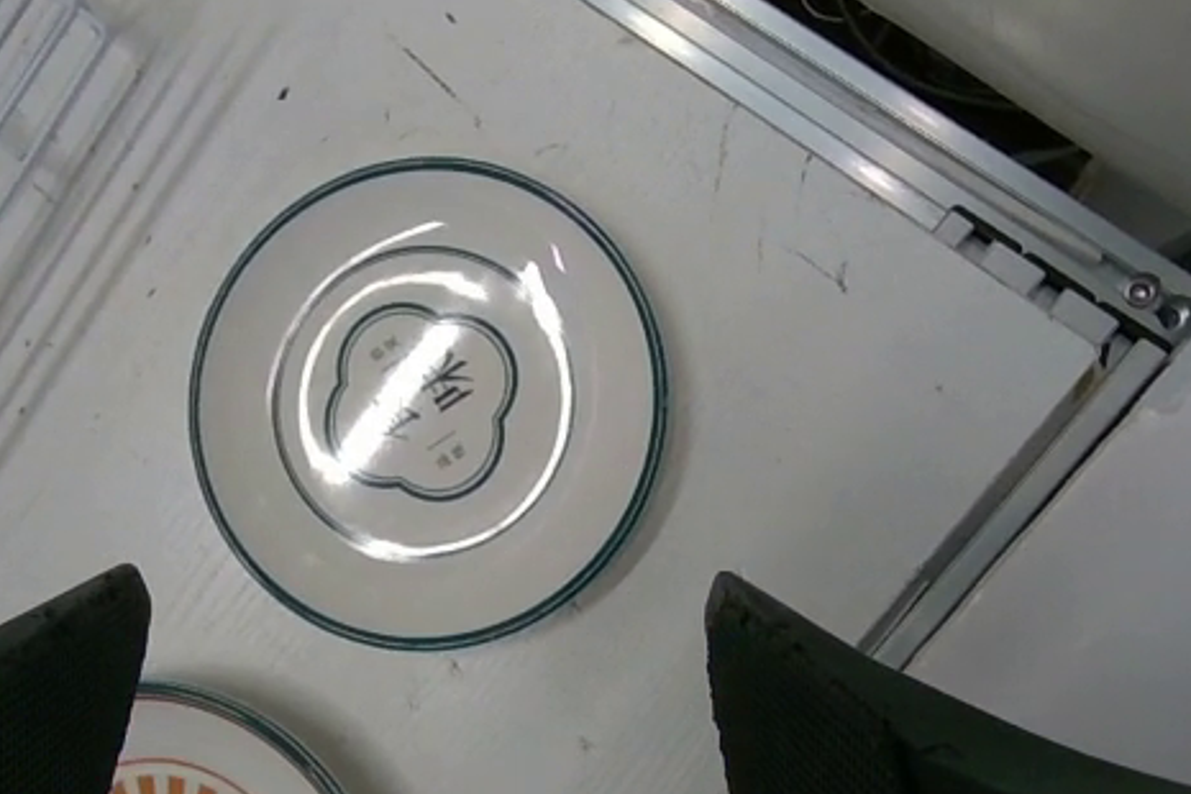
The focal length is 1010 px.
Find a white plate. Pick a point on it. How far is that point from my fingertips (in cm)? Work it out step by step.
Where the fingertips would meet: at (421, 595), depth ~ 14.9 cm
White plate: at (431, 405), depth ~ 38.3 cm
Ahead = object depth - fingertip depth = 38.3 - 14.9 = 23.4 cm
Right of the fingertips ~ -0.6 cm
Down from the fingertips ~ -4.6 cm
Straight-line distance = sqrt(ahead**2 + right**2 + down**2) = sqrt(23.4**2 + (-0.6)**2 + (-4.6)**2) = 23.9 cm
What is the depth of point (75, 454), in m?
0.42
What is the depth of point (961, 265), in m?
0.34
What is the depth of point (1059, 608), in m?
0.33
